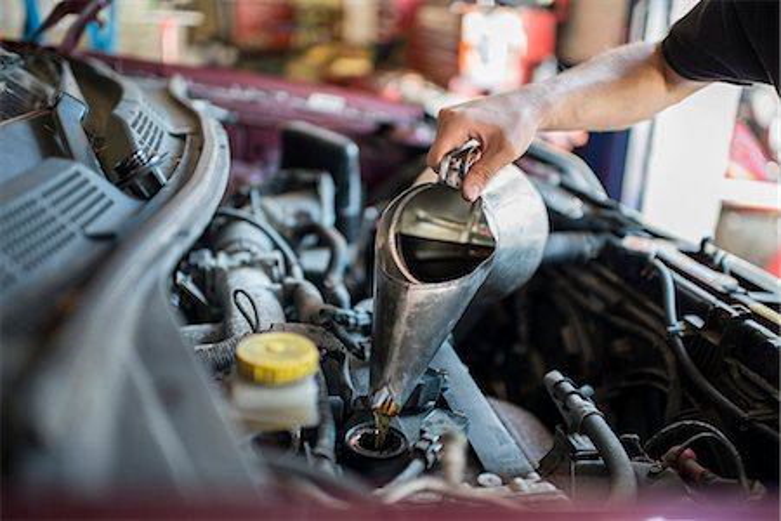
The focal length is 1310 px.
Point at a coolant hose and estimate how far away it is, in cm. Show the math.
Pixel: (596, 433)
Opposite edges: (552, 372), (636, 495)
Apparent span = √((636 − 552)² + (495 − 372)²) = 149 px
Actual span ≈ 14.8 cm
Distance from the camera = focal length × actual span / apparent span = 1310 × 14.8 / 149 = 130.1 cm
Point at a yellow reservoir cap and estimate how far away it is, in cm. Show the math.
Pixel: (276, 358)
Opposite edges: (236, 358), (318, 358)
Apparent span = 318 − 236 = 82 px
Actual span ≈ 6.6 cm
Distance from the camera = focal length × actual span / apparent span = 1310 × 6.6 / 82 = 105.4 cm
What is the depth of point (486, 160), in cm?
138.8
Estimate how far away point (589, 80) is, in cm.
158.9
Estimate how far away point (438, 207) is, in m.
1.411
